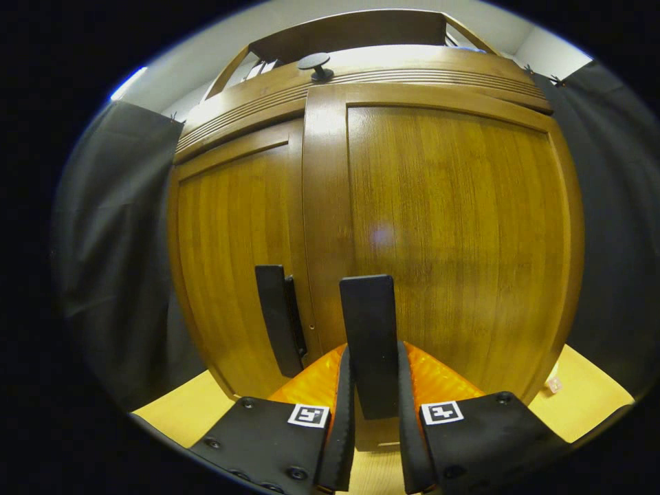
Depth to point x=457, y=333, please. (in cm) Roughly 15.3 cm.
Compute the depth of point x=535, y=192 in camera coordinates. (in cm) Estimated at 12.7 cm.
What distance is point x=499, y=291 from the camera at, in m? Around 0.144 m.
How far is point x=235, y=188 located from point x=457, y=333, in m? ~0.292 m
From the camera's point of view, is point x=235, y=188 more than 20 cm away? yes
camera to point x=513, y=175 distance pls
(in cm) Roughly 13.1 cm.
